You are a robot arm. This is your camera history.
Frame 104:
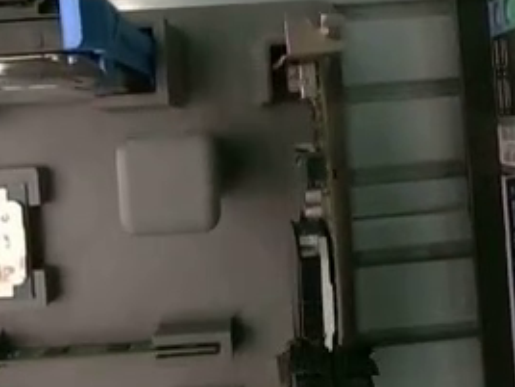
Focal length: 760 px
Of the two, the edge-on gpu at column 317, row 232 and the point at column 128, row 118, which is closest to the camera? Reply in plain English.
the edge-on gpu at column 317, row 232
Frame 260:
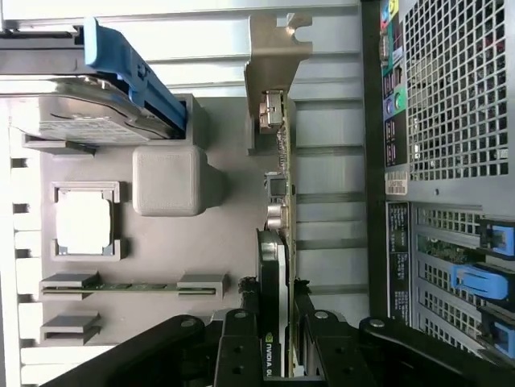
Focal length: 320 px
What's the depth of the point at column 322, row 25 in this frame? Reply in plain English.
Somewhere near 26.7 cm.
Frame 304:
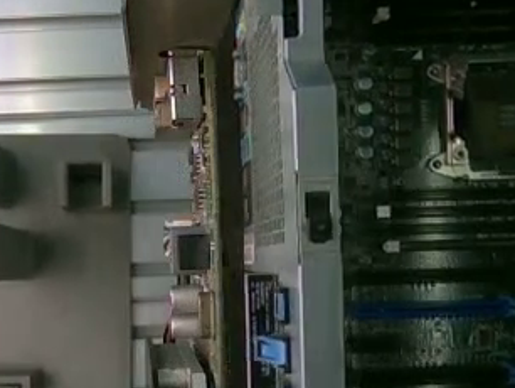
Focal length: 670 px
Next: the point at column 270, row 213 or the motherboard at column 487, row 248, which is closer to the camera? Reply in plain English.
Looks like the point at column 270, row 213.
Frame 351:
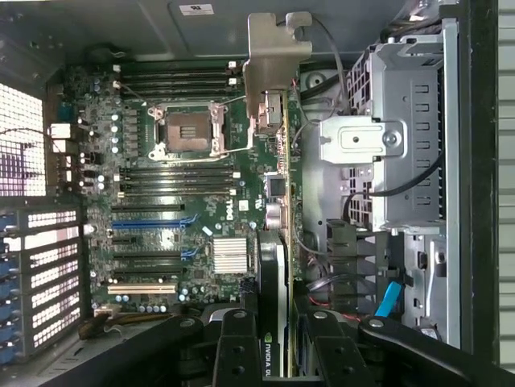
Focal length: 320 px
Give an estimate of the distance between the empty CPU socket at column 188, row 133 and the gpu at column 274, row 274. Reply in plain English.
30.7 cm or so.
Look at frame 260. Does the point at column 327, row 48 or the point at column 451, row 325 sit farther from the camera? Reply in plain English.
I think the point at column 327, row 48.
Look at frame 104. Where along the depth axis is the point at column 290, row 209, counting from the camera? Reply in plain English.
It's roughly 36.4 cm from the lens.
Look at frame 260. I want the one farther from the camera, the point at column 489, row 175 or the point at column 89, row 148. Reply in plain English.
The point at column 89, row 148 lies farther out.
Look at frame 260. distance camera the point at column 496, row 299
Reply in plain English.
Depth: 13.3 cm.
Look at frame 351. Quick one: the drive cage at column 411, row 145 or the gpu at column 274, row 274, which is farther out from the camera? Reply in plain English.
Probably the drive cage.
